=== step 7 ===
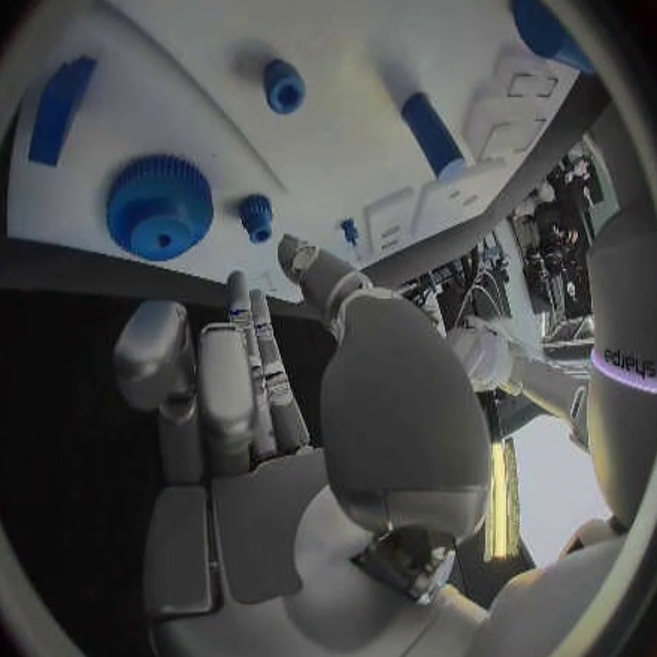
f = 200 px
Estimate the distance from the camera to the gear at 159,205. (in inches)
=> 2.7
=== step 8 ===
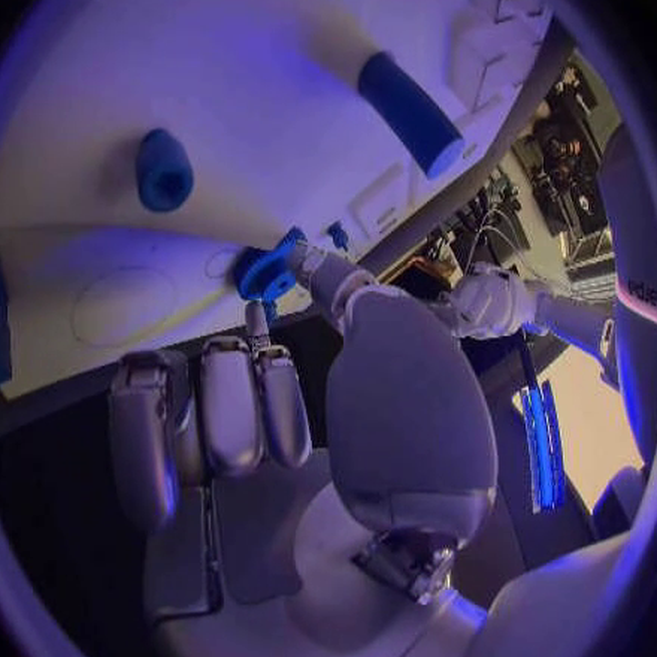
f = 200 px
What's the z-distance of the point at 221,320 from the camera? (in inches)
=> 7.0
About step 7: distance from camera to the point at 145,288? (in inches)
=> 5.7
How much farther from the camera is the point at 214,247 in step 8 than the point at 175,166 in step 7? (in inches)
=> 1.2
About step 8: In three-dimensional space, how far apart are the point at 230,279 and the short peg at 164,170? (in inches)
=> 4.5
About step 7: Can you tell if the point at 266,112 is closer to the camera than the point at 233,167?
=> Yes
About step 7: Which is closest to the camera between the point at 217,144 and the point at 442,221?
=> point at 217,144
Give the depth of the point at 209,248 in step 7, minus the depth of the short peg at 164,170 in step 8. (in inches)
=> 4.5
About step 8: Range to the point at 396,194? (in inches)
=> 6.7
